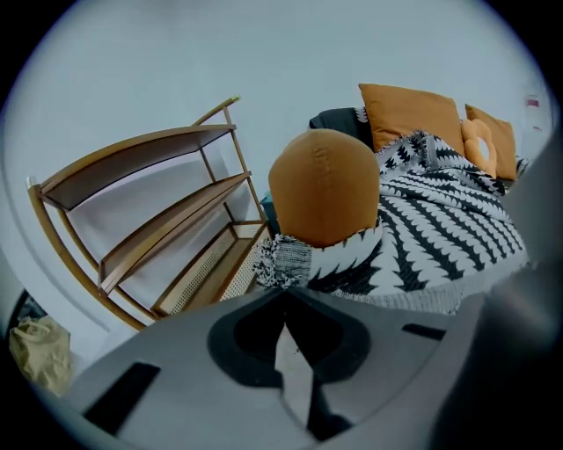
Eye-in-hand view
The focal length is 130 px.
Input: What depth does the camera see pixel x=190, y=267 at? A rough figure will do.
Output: 0.57 m
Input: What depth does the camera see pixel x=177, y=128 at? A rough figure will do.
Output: 0.26 m
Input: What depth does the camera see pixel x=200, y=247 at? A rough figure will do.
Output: 0.66 m
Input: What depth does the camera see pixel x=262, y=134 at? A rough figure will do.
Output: 0.62 m
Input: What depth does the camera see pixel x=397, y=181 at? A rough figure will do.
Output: 0.30 m
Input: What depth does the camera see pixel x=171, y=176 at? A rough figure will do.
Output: 0.50 m
